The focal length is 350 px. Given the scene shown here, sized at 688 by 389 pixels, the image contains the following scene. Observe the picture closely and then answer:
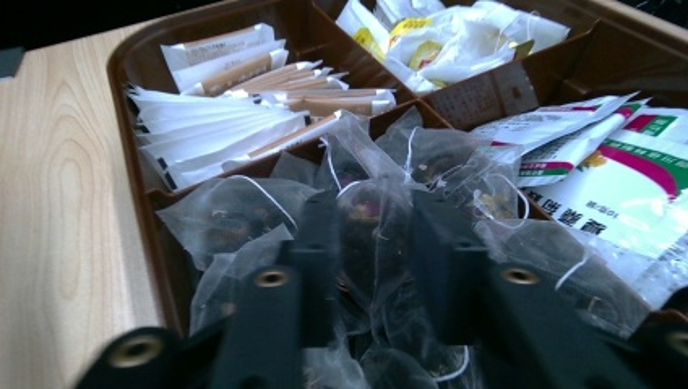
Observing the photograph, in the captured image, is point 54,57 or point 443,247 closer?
point 443,247

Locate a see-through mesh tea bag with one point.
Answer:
(369, 198)

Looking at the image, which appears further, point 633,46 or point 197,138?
point 633,46

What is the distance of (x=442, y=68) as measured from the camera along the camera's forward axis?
19.0 cm

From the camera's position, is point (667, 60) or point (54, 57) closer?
point (667, 60)

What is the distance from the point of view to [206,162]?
0.147 metres

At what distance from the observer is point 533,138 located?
0.155 m

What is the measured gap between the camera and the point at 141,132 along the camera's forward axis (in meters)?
0.155

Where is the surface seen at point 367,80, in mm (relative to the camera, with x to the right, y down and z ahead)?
(13, -62, 193)

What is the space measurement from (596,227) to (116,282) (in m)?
0.215

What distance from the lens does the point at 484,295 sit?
0.069 m

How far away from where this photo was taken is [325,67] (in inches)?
9.03

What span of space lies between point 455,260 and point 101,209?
0.677 ft

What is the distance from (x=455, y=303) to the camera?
74 millimetres

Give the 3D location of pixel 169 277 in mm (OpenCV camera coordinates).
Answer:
(-54, 26, 110)

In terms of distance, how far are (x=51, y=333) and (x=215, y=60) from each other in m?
0.159

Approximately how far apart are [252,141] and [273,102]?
1.03 inches

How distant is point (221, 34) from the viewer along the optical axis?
21.6 centimetres
